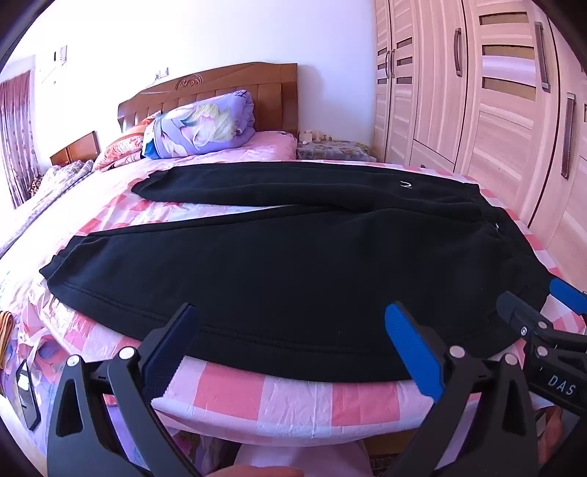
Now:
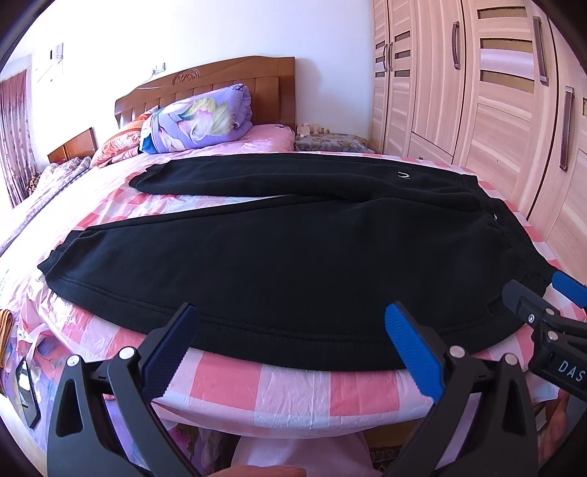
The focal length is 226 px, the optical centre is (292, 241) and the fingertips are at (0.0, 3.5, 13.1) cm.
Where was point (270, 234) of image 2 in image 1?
[273, 244]
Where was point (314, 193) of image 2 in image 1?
[316, 204]
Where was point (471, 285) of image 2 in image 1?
[471, 296]
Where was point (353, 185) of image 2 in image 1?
[354, 196]
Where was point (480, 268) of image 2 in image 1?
[480, 279]
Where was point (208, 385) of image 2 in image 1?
[211, 395]
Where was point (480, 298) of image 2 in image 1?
[479, 309]
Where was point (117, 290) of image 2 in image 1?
[120, 298]
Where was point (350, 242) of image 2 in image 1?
[352, 254]
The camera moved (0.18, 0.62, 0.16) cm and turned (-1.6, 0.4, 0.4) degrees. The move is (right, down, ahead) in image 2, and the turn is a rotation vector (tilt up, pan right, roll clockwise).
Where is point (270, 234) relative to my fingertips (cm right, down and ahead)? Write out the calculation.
Same point in image 1: (273, 244)
Lens distortion: small
Without the rotation = (273, 244) rotated by (1.6, -0.4, -0.4) degrees = (271, 238)
Shift in y = 238 - 234 = 4 px, too small to triangulate
Depth ≈ 29.2 cm
Right of the camera = (x - centre x) · depth / focal length = (270 - 292) · 29.2 / 226 = -2.8 cm
Down from the camera = (y - centre y) · depth / focal length = (234 - 241) · 29.2 / 226 = -0.9 cm
Offset = (right, down, depth) - fingertips = (-2.8, -0.9, 29.2) - (0.0, 3.5, 13.1) = (-2.8, -4.4, 16.1) cm
Would the fingertips close on that exact spot? no
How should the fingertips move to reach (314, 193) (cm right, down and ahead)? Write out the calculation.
Same point in image 1: (316, 204)
Lens distortion: small
Without the rotation = (316, 204) rotated by (1.6, -0.4, -0.4) degrees = (314, 197)
Shift in y = 197 - 193 = 4 px, too small to triangulate
Depth ≈ 35.0 cm
Right of the camera ≈ 3.4 cm
Down from the camera ≈ -7.6 cm
Offset = (right, down, depth) - fingertips = (3.4, -7.6, 35.0) - (0.0, 3.5, 13.1) = (3.4, -11.1, 21.9) cm
Would the fingertips close on that exact spot? no
